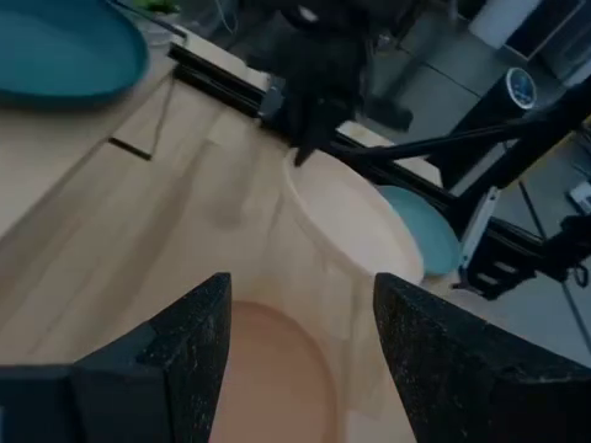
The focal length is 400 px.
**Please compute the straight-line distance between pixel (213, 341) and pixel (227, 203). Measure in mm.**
475

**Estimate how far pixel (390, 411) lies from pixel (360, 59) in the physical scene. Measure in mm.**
376

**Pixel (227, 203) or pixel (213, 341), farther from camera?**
pixel (227, 203)

